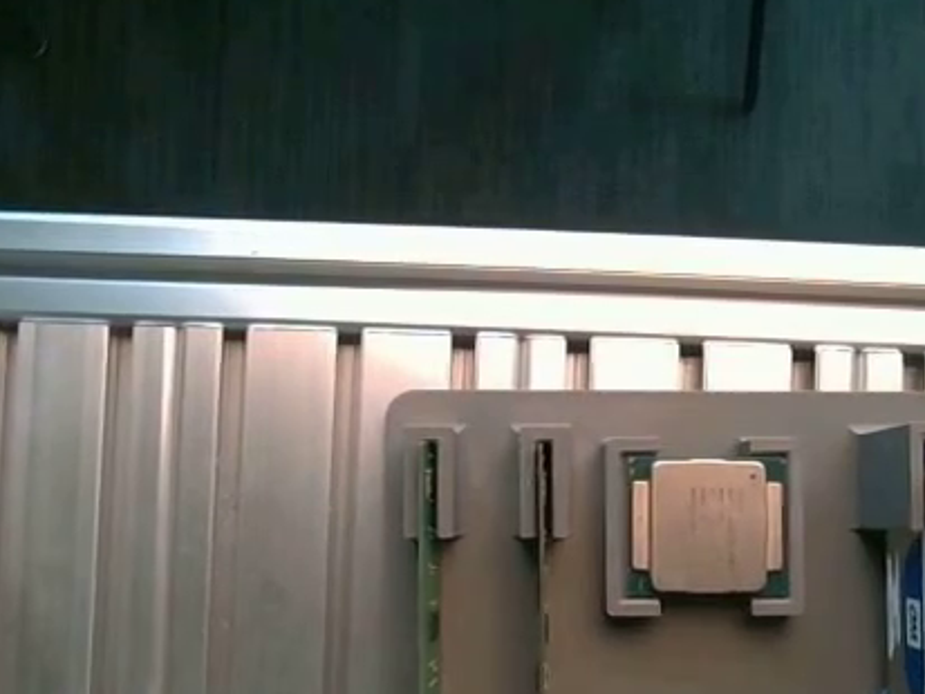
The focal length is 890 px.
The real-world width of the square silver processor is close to 0.038 meters.
